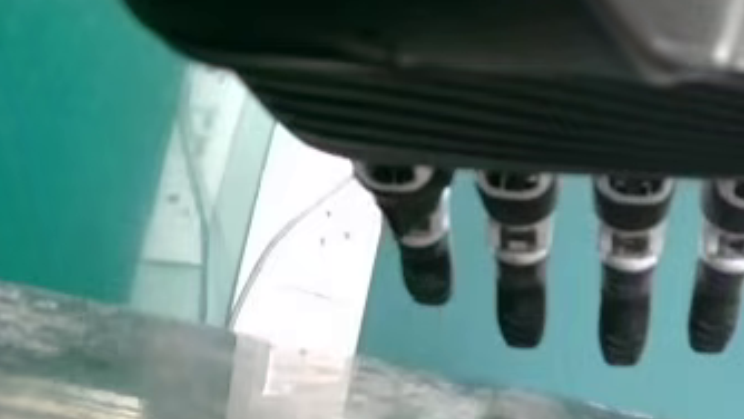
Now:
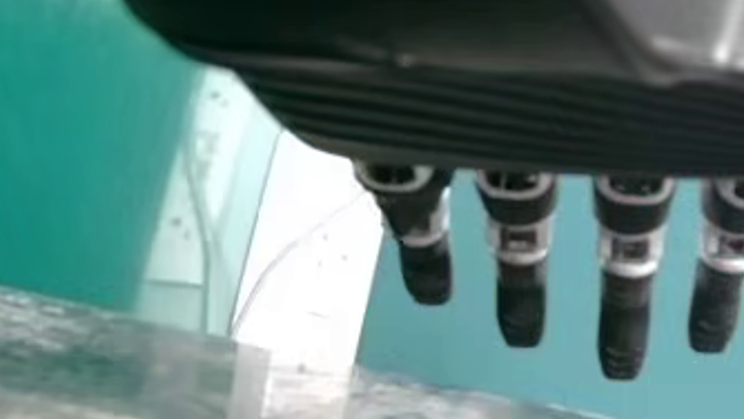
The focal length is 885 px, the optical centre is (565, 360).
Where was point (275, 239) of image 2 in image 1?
[275, 216]
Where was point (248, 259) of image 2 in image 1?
[248, 237]
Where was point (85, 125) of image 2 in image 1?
[77, 100]
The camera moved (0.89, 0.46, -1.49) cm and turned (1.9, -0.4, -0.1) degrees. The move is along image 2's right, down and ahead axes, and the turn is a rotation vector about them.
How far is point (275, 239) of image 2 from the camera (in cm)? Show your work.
Same point in image 1: (275, 216)
Lens distortion: too large to triangulate
Depth by eye: about 44.1 cm
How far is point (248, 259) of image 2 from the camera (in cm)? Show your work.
Same point in image 1: (248, 237)
Lens distortion: too large to triangulate
Depth by eye: about 43.5 cm
